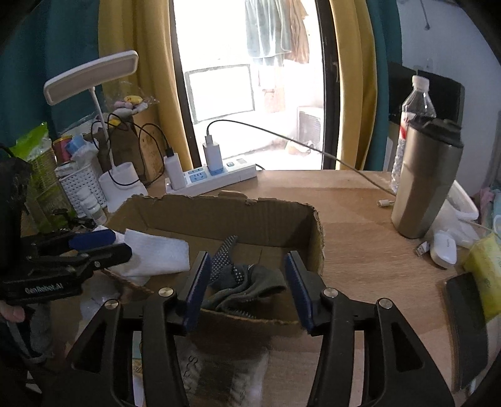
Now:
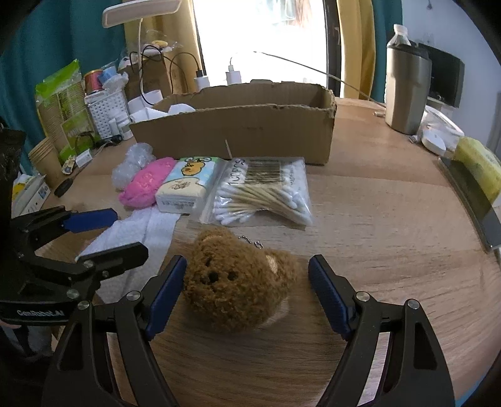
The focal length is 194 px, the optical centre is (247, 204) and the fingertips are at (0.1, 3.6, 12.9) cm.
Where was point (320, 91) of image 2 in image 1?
[309, 217]
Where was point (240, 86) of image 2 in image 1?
[206, 200]
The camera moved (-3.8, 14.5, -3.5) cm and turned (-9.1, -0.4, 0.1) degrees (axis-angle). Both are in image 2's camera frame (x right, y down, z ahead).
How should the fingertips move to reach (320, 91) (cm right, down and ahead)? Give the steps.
Same point in image 1: (309, 217)
Lens distortion: too large to triangulate
Depth ≈ 23.2 cm
Right of the camera ≈ 10.6 cm
Down from the camera ≈ -16.4 cm
From the fingertips = (right, down, depth) - fingertips = (10.6, -16.4, 23.2) - (0.1, 3.6, 12.9) = (10.5, -20.0, 10.3) cm
Is that point where the fingertips would close? no
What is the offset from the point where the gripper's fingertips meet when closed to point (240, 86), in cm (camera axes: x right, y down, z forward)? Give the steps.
Same point in image 1: (206, 200)
Lens distortion: too large to triangulate
Depth ≈ 26.4 cm
Right of the camera ≈ -1.2 cm
Down from the camera ≈ -18.6 cm
From the fingertips = (right, down, depth) - fingertips = (-1.2, -18.6, 26.4) - (0.1, 3.6, 12.9) = (-1.3, -22.2, 13.5) cm
Is that point where the fingertips would close? no
